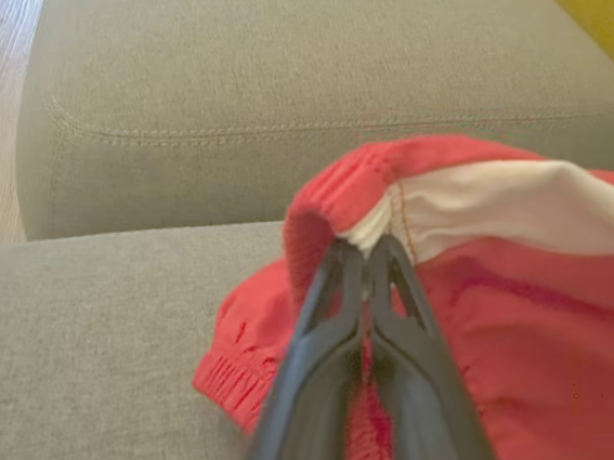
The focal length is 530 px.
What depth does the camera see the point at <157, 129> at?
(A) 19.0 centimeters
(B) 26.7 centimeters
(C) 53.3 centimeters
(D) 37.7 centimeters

(D) 37.7 centimeters

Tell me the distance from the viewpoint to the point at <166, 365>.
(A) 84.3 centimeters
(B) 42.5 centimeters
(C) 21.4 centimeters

(C) 21.4 centimeters

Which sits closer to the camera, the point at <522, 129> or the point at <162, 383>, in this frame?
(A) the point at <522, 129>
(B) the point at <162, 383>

(B) the point at <162, 383>

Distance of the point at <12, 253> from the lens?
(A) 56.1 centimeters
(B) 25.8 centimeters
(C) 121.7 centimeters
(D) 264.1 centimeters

(B) 25.8 centimeters

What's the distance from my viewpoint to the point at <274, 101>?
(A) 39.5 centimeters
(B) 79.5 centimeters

(A) 39.5 centimeters

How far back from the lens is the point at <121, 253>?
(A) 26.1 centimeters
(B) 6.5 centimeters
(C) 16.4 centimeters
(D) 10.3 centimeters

(A) 26.1 centimeters

